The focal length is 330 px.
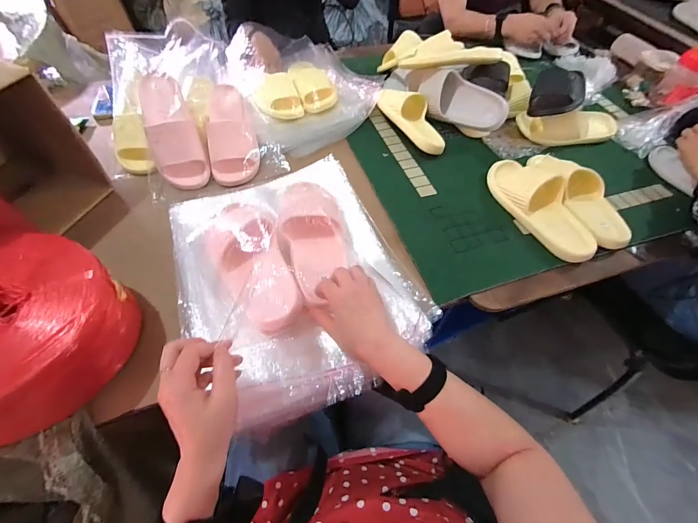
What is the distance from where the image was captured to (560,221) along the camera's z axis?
65.9 centimetres

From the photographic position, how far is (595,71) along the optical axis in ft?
3.566

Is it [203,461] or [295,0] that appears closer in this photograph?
[203,461]

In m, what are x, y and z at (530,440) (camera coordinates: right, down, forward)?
(0.212, 0.210, 0.387)

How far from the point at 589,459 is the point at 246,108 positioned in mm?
1523

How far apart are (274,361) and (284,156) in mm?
489

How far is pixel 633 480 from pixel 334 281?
1.318 m

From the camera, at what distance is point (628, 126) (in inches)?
35.63

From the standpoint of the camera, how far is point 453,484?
46.8 cm

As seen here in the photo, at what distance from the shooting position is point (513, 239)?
655 millimetres

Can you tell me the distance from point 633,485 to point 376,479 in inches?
45.65

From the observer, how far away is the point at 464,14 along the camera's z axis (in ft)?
3.820

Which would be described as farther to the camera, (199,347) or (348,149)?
(348,149)

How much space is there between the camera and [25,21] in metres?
1.045

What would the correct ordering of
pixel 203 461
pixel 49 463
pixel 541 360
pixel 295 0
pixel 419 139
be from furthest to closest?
pixel 541 360
pixel 295 0
pixel 419 139
pixel 49 463
pixel 203 461

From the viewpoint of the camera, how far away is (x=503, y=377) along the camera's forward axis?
129.2 cm

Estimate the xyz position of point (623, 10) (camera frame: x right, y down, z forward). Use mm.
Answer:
(986, -900, 1190)

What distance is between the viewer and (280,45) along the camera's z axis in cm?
101.8

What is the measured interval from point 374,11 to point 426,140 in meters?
2.194

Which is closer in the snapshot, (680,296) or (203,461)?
(203,461)

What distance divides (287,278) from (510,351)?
1.160 metres

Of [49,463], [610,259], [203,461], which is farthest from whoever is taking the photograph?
[610,259]

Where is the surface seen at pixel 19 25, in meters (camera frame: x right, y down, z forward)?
(-1.030, -0.737, 1.035)
